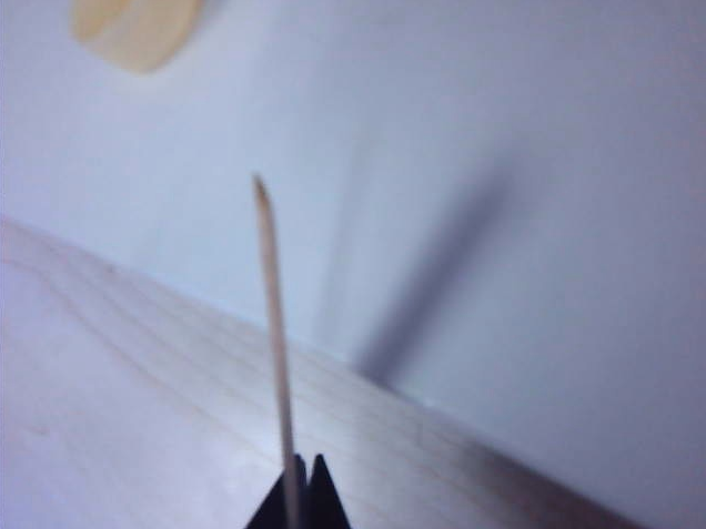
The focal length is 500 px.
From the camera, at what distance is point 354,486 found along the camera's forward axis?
13.8 cm

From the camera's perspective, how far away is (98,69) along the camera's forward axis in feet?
0.49

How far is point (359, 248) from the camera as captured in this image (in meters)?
0.08

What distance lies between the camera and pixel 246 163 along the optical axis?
0.341 feet

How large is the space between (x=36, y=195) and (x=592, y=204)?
15.8 cm

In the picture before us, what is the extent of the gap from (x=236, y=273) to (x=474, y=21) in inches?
2.40

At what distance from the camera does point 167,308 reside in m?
0.20

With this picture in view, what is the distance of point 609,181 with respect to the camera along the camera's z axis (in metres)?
0.06

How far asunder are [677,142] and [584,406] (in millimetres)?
33

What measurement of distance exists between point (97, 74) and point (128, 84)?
2.1 centimetres

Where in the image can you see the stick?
(274, 331)

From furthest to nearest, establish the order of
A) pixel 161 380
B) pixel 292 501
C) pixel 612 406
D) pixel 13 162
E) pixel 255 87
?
pixel 161 380 → pixel 13 162 → pixel 255 87 → pixel 292 501 → pixel 612 406

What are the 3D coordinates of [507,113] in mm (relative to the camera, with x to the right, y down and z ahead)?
(22, -22, 73)

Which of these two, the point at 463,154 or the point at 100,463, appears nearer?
the point at 463,154

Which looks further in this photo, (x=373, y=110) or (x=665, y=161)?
(x=373, y=110)

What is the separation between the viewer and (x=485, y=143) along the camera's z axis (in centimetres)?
7.4

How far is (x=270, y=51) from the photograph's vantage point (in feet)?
0.35

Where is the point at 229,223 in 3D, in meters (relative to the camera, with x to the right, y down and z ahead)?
(-0.025, -0.008, 0.103)
